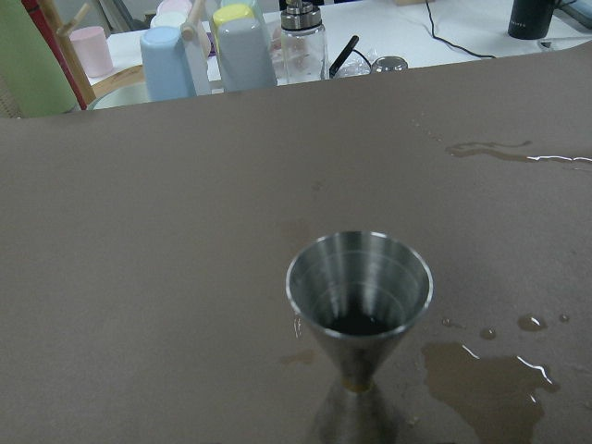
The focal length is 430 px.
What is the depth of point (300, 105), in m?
0.476
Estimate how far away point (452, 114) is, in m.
0.430
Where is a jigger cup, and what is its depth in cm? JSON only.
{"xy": [358, 286], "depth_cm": 16.7}
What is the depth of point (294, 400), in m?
0.231
